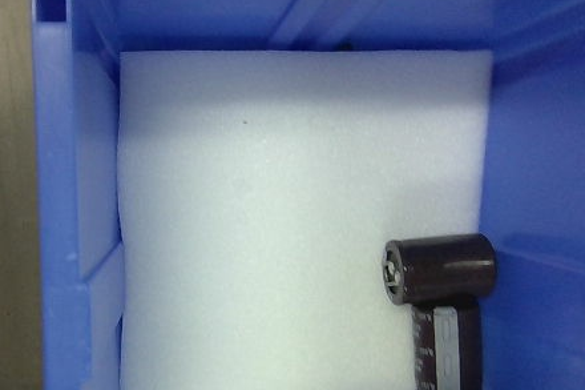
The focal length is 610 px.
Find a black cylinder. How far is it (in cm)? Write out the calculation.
Location: (428, 269)
Opposite edges: (436, 237), (442, 300)
Apparent size = √((442 − 436)² + (300 − 237)²) = 63 px
Physical size ≈ 2.8 cm
Depth = focal length × physical size ÷ apparent size = 610 × 2.8 ÷ 63 = 27.1 cm
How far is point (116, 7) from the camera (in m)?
0.215
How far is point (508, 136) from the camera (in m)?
0.261
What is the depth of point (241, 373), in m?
0.295
